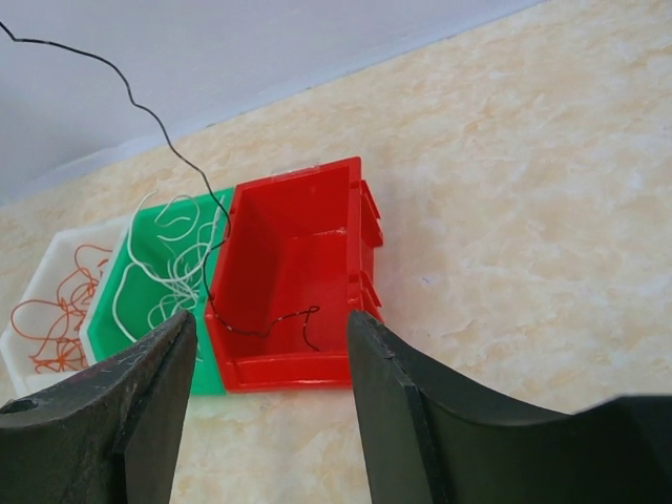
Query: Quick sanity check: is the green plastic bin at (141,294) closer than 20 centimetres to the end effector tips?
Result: No.
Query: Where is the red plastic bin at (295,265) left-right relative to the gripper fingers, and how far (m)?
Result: Estimate: 0.015 metres to the right.
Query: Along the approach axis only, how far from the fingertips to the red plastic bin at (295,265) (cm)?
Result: It's 19.6 centimetres.
